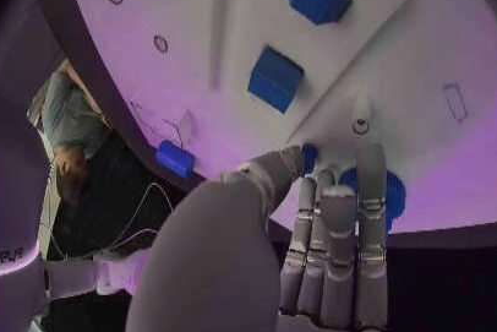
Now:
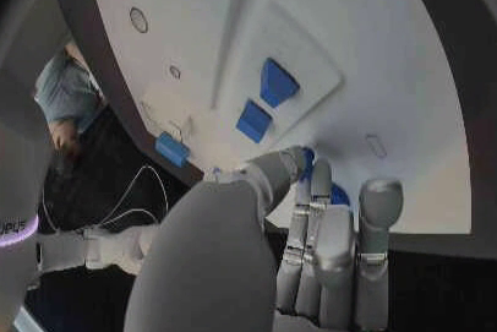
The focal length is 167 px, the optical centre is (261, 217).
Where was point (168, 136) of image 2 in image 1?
[168, 144]
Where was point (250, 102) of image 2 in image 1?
[268, 49]
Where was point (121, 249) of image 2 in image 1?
[130, 273]
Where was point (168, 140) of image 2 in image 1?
[169, 148]
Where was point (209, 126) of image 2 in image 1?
[213, 118]
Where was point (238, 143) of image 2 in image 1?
[251, 134]
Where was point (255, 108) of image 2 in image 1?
[277, 57]
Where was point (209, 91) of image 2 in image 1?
[207, 55]
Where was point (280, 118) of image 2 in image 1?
[316, 70]
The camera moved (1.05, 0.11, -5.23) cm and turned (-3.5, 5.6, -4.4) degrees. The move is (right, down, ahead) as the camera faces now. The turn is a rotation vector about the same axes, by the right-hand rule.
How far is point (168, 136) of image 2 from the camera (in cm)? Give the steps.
Match in image 1: (168, 144)
Lens distortion: too large to triangulate
Estimated depth: about 26.2 cm
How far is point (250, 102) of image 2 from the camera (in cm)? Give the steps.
Match in image 1: (268, 49)
Lens distortion: too large to triangulate
Estimated depth: about 11.2 cm
